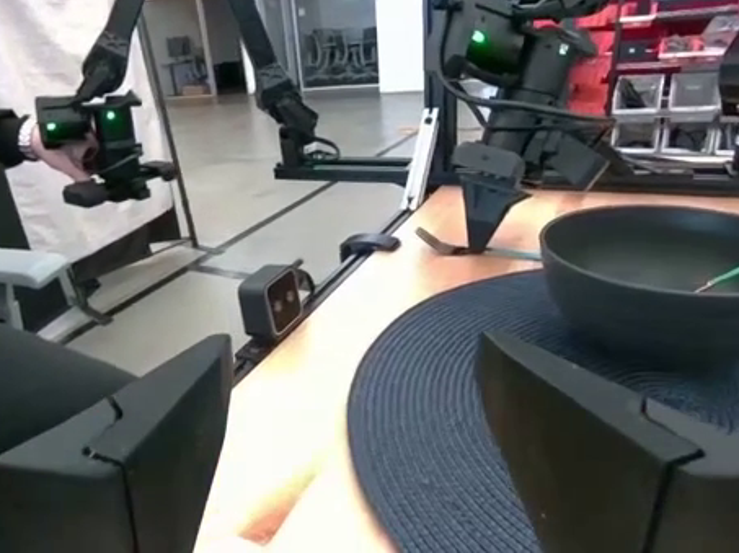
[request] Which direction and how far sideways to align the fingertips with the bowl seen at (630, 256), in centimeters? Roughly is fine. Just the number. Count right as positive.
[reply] 24
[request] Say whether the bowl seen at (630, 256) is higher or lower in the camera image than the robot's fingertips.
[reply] higher
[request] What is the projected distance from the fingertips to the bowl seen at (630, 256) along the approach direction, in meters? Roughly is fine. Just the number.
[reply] 0.28
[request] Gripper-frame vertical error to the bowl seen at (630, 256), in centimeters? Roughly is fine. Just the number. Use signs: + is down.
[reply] 8
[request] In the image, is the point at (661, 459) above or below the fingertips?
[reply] below
